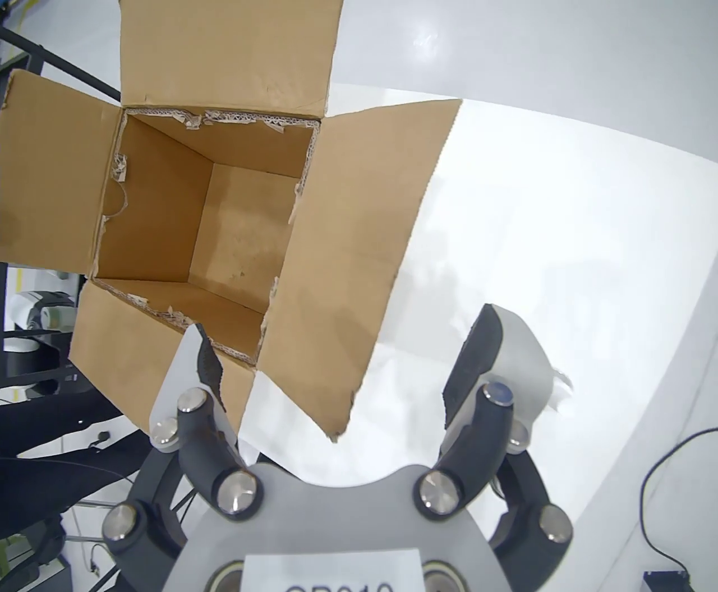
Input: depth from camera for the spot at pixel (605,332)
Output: The camera is 28.9 cm from the spot at pixel (605,332).
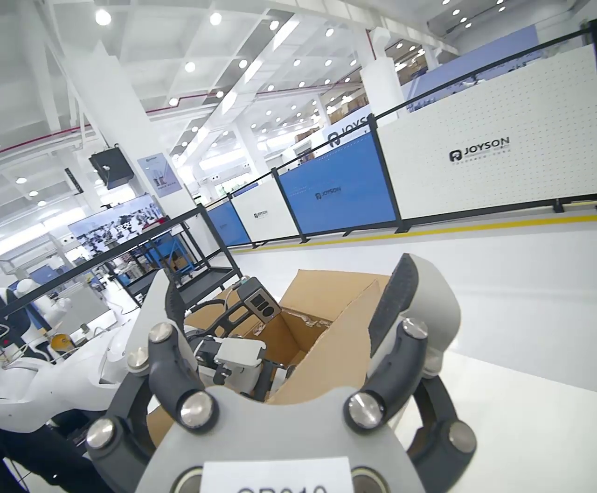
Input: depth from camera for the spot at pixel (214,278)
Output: The camera is 111.6 cm from the spot at pixel (214,278).
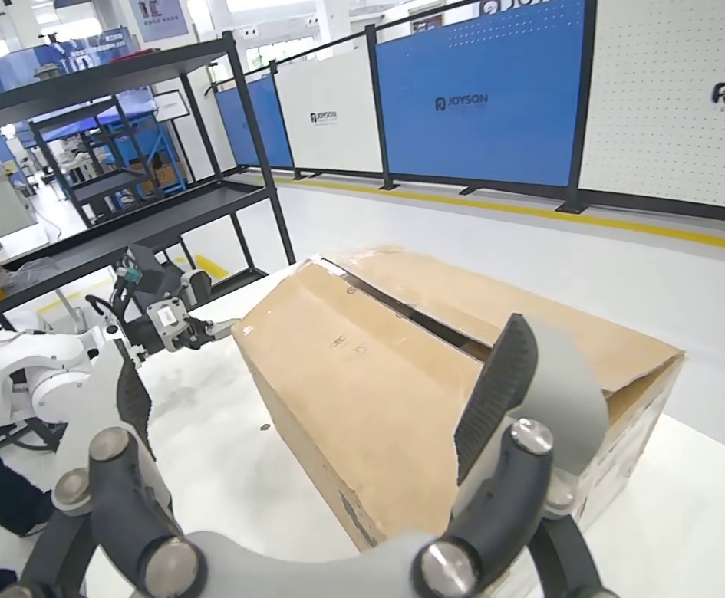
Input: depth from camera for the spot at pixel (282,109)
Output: The camera is 335.0 cm from the spot at pixel (282,109).
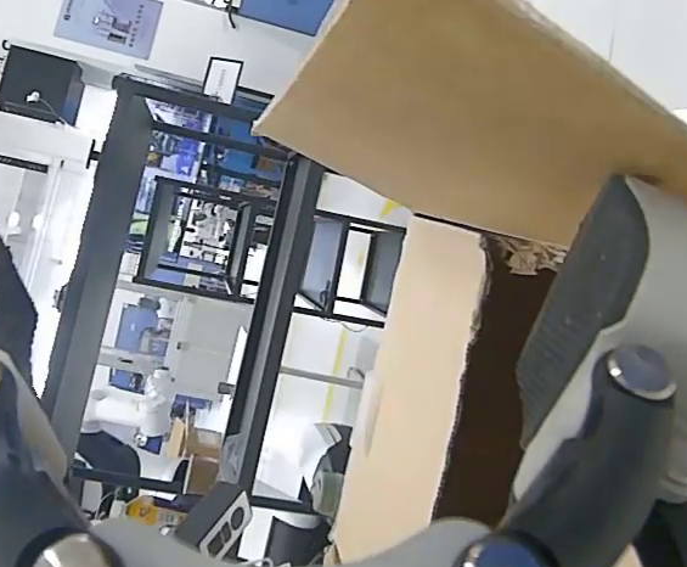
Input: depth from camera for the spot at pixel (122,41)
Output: The camera is 371.8 cm from the spot at pixel (122,41).
